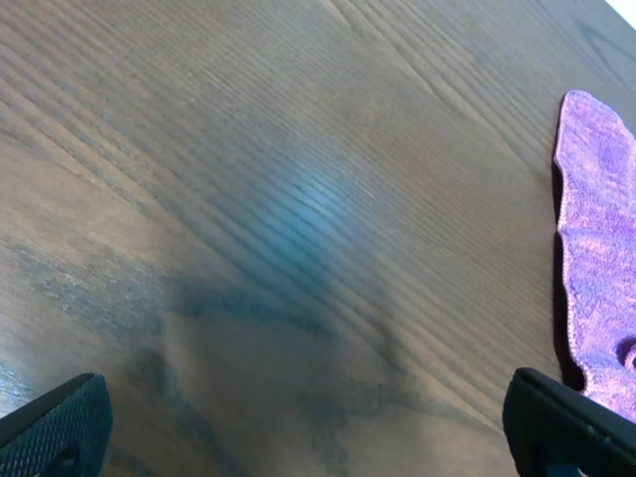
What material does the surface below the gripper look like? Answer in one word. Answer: Wood
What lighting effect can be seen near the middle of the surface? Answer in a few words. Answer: A soft bluish reflection
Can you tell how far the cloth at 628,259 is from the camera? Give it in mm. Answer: 332 mm
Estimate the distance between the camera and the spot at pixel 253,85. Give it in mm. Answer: 220 mm
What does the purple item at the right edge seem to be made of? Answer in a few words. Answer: Soft, fuzzy fabric
